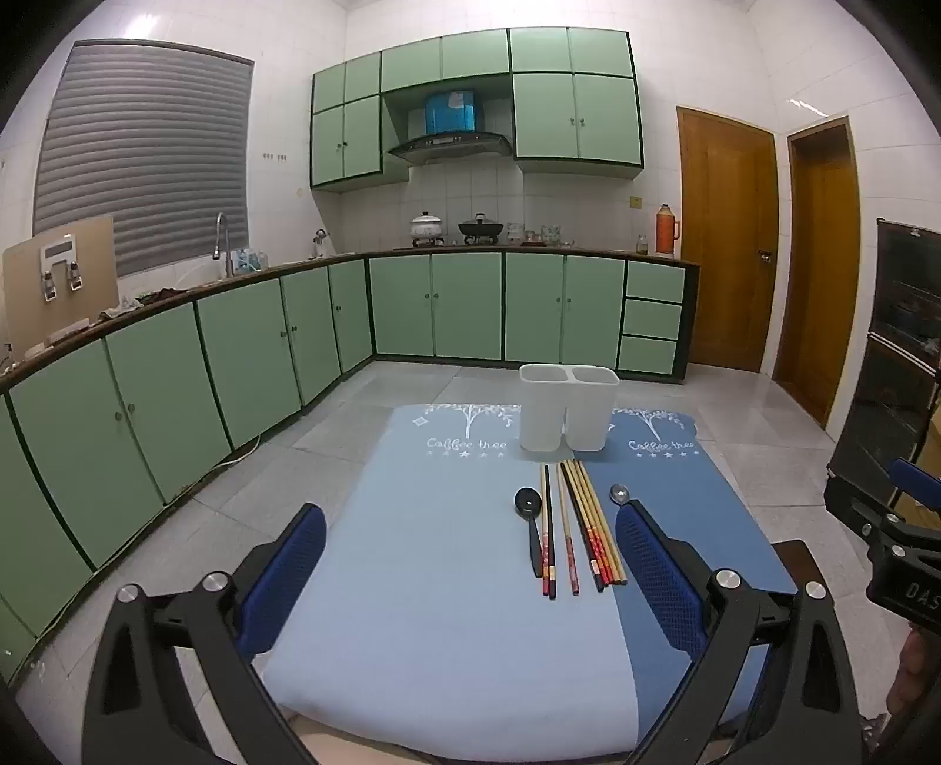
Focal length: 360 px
Estimate the white two-compartment holder's real width, not how big it looks in the image.
1. 8.6cm 2. 5.1cm 3. 3.0cm 4. 14.5cm
4.
how far is the black spoon near (527,500) from the bamboo chopstick near (573,575) in real life
1. 12.6cm 2. 6.7cm
1.
